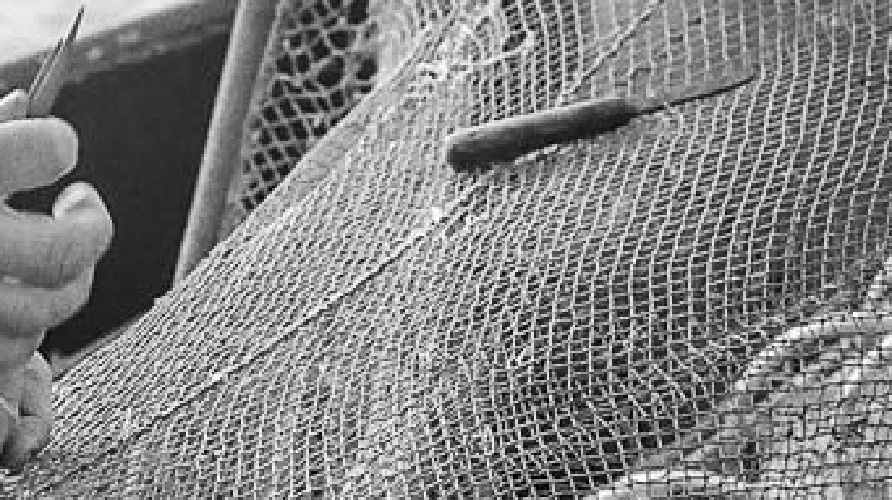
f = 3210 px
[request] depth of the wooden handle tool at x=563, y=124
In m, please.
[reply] I'd estimate 1.812 metres.
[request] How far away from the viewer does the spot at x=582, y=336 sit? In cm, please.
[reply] Looks like 167.2 centimetres.
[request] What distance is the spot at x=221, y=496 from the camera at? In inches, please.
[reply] Estimated at 61.3 inches.
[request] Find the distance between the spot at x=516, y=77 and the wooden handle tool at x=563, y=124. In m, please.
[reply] Estimated: 0.122 metres.
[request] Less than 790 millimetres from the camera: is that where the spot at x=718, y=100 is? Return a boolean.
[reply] False
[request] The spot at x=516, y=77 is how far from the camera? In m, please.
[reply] About 1.928 metres from the camera.
